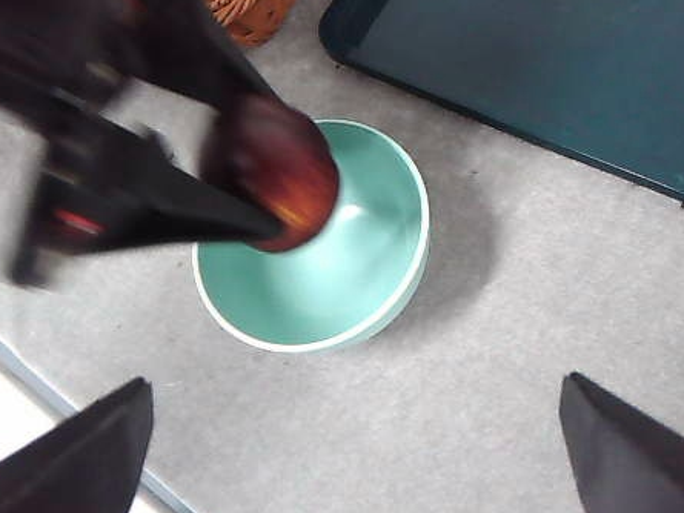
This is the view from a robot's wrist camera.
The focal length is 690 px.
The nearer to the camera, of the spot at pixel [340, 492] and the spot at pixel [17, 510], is the spot at pixel [17, 510].
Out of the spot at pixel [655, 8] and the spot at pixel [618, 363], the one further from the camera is the spot at pixel [655, 8].
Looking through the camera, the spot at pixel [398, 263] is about 355 millimeters away.
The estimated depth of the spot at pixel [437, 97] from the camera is 388 millimeters.
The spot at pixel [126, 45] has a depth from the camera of 247 millimeters.
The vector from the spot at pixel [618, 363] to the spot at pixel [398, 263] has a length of 114 millimeters.
